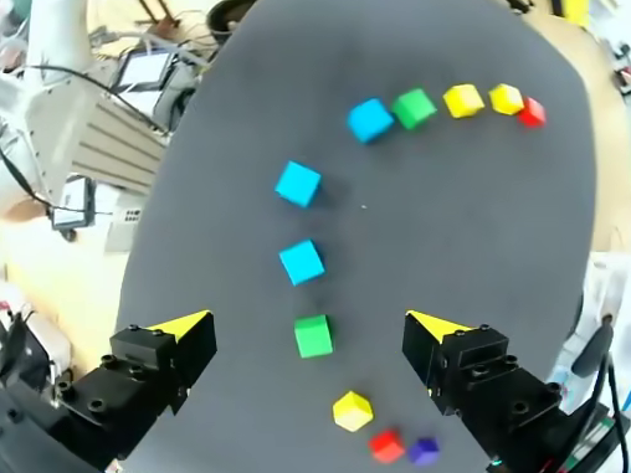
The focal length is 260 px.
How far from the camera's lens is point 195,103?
0.248 m

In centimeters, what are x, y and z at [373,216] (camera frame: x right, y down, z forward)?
(5.7, -1.9, 25.5)

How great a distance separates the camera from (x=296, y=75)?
25.1 cm

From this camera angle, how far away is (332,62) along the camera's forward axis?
25.1 cm

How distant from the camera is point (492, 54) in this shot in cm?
25.6

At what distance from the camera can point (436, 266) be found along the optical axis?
0.848 ft

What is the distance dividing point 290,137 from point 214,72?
0.131 meters

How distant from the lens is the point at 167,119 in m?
0.806

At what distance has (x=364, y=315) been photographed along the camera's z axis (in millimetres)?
257

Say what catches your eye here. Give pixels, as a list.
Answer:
- purple cube (422, 448)

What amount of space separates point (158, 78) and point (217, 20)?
0.429m

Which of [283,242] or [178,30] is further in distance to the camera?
[178,30]

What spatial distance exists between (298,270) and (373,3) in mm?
367

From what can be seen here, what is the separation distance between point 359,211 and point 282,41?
0.224 meters

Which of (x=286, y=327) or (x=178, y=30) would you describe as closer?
(x=286, y=327)

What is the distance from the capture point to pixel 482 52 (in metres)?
0.256

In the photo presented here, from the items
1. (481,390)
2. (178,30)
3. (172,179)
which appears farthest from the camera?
(178,30)

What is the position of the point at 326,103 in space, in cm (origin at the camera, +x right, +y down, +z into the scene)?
(1.1, -14.0, 25.2)
